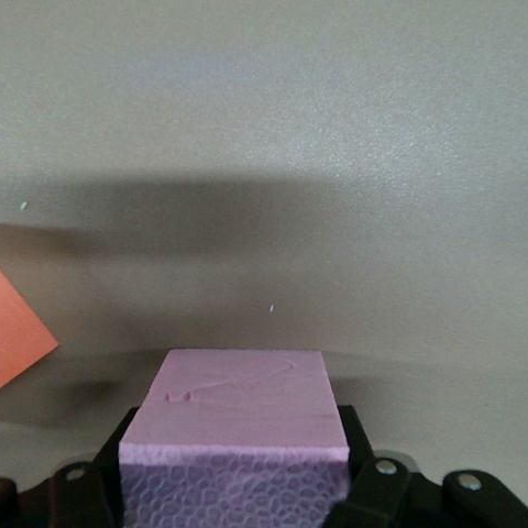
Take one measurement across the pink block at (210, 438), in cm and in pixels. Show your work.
Physical size ~ 5.9 cm
Edge pixels: (123, 438), (344, 438)
Apparent size = 344 - 123 = 221 px
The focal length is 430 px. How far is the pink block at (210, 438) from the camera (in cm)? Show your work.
Depth = focal length * physical size / apparent size = 430 * 5.9 / 221 = 11.5 cm
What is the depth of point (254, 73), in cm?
15.0
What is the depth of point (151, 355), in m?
0.171
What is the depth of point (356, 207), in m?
0.159
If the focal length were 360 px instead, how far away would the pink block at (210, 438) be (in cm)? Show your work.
Depth = focal length * physical size / apparent size = 360 * 5.9 / 221 = 9.6 cm
